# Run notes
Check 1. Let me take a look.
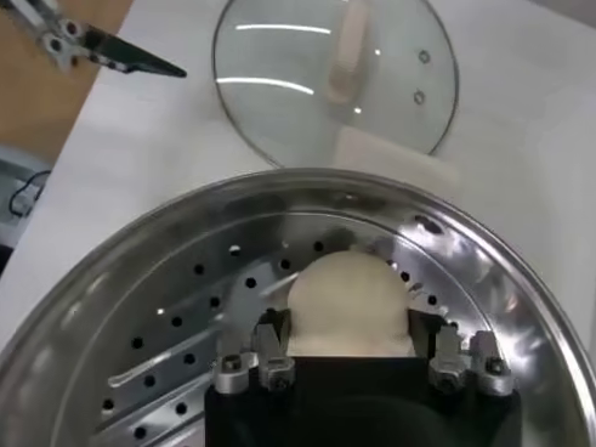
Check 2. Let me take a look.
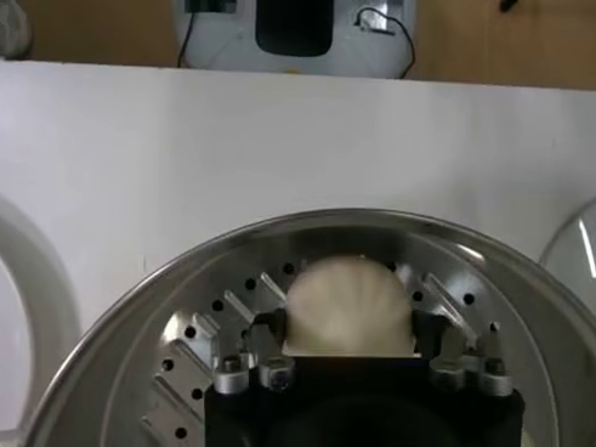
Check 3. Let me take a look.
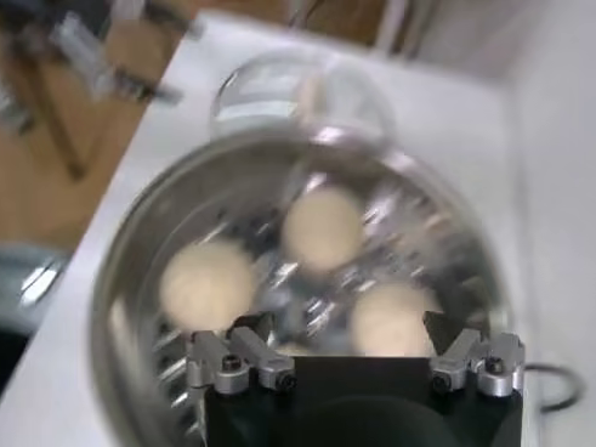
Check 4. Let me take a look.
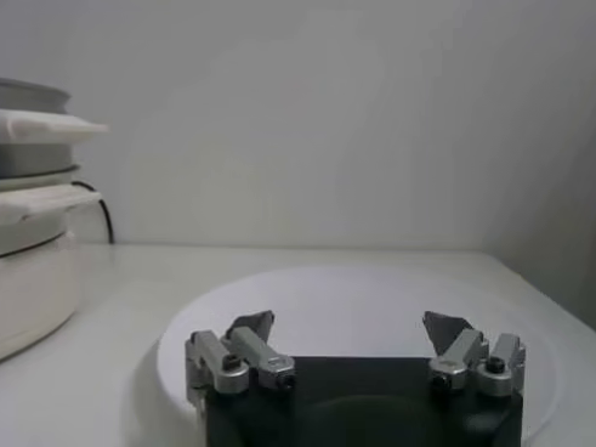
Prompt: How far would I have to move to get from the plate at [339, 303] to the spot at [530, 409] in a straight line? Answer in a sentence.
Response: The segment joining the plate at [339, 303] and the spot at [530, 409] has a length of 0.232 m.

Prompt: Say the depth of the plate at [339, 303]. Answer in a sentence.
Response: The depth of the plate at [339, 303] is 0.448 m.

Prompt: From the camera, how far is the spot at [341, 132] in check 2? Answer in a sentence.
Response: The camera sees the spot at [341, 132] in check 2 at a depth of 0.390 m.

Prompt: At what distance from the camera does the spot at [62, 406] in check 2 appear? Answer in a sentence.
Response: The estimated depth of the spot at [62, 406] in check 2 from the camera is 0.174 m.

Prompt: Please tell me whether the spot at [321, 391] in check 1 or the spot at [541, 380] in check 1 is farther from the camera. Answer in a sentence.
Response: Checking the spot at [321, 391] in check 1 against the spot at [541, 380] in check 1, the farther from the camera turns out to be the spot at [541, 380] in check 1.

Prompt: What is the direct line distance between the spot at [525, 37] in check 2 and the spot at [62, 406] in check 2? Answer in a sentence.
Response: The distance separating the spot at [525, 37] in check 2 and the spot at [62, 406] in check 2 is roughly 1.393 m.

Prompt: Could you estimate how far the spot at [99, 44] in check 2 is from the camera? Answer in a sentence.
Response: The spot at [99, 44] in check 2 has a depth from the camera of 1.096 m.

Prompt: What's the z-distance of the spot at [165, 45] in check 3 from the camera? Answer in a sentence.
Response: Looking through the camera, the spot at [165, 45] in check 3 is about 1.671 m away.

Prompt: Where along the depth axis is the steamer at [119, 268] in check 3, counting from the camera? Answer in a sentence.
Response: Seen from the camera, the steamer at [119, 268] in check 3 lies at a depth of 0.289 m.

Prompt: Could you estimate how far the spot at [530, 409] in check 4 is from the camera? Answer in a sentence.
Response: The distance from the camera to the spot at [530, 409] in check 4 comes out to 0.242 m.

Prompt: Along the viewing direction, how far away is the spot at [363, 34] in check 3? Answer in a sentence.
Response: Judging by eye, the spot at [363, 34] in check 3 is 1.836 m from the camera.

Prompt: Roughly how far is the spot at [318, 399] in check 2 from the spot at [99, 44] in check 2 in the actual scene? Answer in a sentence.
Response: The spot at [318, 399] in check 2 and the spot at [99, 44] in check 2 sit about 1.221 m from each other.

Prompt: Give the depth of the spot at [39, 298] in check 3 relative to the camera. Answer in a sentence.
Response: The estimated depth of the spot at [39, 298] in check 3 from the camera is 1.016 m.

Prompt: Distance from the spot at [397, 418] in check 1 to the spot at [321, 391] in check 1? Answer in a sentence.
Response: The distance separating the spot at [321, 391] in check 1 and the spot at [397, 418] in check 1 is roughly 0.029 m.

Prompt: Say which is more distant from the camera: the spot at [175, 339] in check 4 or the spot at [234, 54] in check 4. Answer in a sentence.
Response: Ranking the spot at [175, 339] in check 4 and the spot at [234, 54] in check 4 by depth, the farther comes out as the spot at [234, 54] in check 4.

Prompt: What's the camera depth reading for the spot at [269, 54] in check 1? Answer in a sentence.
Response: Along the camera's viewing axis, the spot at [269, 54] in check 1 is 0.441 m out.

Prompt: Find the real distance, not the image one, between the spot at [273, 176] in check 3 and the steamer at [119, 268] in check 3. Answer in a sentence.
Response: Measured in 3D, the distance from the spot at [273, 176] in check 3 to the steamer at [119, 268] in check 3 is 0.164 m.

